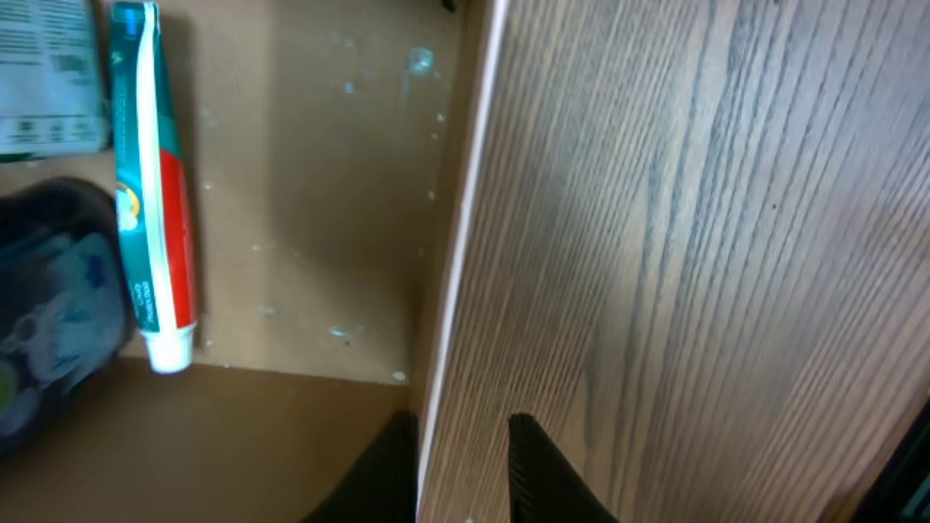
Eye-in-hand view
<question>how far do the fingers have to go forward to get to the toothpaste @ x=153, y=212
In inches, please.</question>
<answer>about 4.0 inches</answer>
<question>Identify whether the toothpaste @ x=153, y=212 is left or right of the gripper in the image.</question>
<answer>left</answer>
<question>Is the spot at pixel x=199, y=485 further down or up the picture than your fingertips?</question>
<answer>down</answer>
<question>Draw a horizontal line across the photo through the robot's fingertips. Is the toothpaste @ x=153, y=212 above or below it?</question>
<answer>above</answer>
